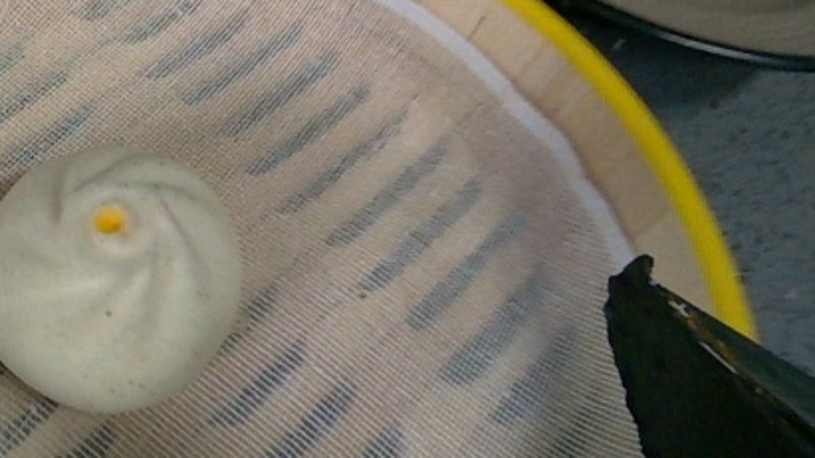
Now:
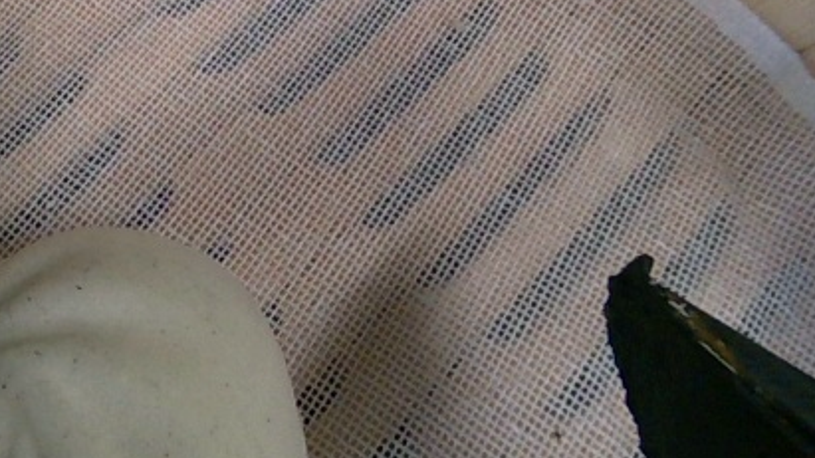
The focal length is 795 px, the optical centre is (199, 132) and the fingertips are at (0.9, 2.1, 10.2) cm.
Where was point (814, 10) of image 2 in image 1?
[514, 53]
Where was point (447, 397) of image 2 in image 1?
[296, 273]
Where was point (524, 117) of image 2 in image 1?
[352, 118]
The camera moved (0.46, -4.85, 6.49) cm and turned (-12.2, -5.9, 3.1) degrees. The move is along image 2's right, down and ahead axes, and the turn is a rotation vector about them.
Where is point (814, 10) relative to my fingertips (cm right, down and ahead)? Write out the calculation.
Match in image 1: (514, 53)
Lens distortion: small
Corrected for the turn = (514, 53) rotated by (12.2, 5.9, -3.1) degrees = (622, -154)
Shift in x = 622 - 814 = -192 px
Pixels from centre = 622 - 199 = 423 px
Depth = (focal length * move right - pixels from centre * move ahead) / shift = (795 * 0.46 - 423 * 6.49) / (-192) = (365.7 - 2745.27) / (-192) = -2379.57 / (-192) = 12.4 cm
Right of the camera = (x - centre x) * depth / focal length = (814 - 199) * 12.4 / 795 = 9.6 cm
Down from the camera = (y - centre y) * depth / focal length = (10 - 132) * 12.4 / 795 = -1.9 cm
From the fingertips = (right, down, depth) - fingertips = (9.6, -1.9, 12.4) - (0.9, 2.1, 10.2) = (8.7, -4.0, 2.2) cm
Would closing now pinch that exact spot? no
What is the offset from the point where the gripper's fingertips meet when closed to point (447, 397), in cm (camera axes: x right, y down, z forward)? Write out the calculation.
Match in image 1: (296, 273)
Lens distortion: small
Corrected for the turn = (296, 273) rotated by (12.2, 5.9, -3.1) degrees = (382, 95)
Shift in y = 95 - 397 = -302 px
Pixels from centre = 95 - 132 = -37 px
Depth = (focal length * move down - pixels from centre * move ahead) / shift = (795 * (-4.85) - (-37) * 6.49) / (-302) = (-3855.75 - (-240.13)) / (-302) = -3615.62 / (-302) = 12.0 cm
Right of the camera = (x - centre x) * depth / focal length = (447 - 199) * 12.0 / 795 = 3.7 cm
Down from the camera = (y - centre y) * depth / focal length = (397 - 132) * 12.0 / 795 = 4.0 cm
From the fingertips = (right, down, depth) - fingertips = (3.7, 4.0, 12.0) - (0.9, 2.1, 10.2) = (2.8, 1.9, 1.8) cm
Would closing now pinch that exact spot? no
